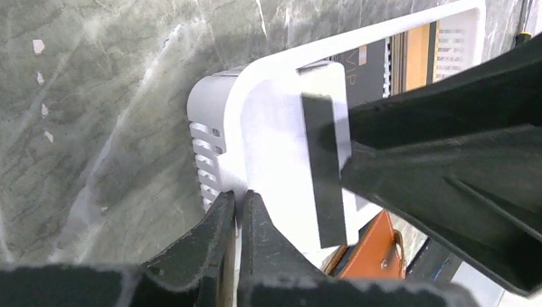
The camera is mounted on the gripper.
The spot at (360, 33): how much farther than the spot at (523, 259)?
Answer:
By about 2.6 cm.
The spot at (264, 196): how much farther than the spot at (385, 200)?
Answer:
By about 2.4 cm.
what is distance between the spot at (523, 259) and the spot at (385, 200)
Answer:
I'd say 5.5 cm.
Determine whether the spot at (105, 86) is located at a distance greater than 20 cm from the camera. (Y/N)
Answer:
N
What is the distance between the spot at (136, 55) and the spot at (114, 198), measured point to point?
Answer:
The distance is about 5.6 cm.
